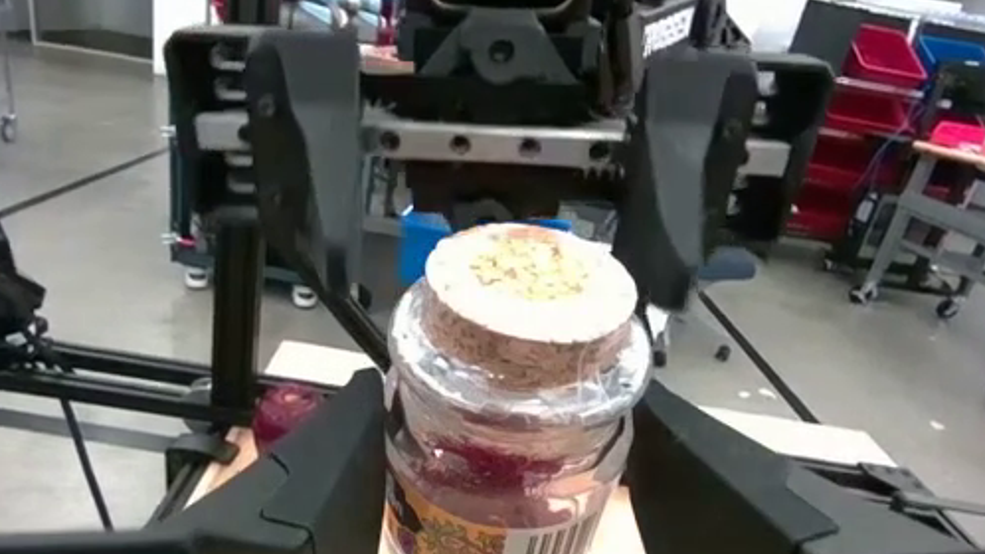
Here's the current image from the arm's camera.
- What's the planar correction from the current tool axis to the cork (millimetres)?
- right: 1 millimeter, up: 23 millimeters
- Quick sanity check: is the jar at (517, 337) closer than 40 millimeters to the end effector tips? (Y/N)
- Y
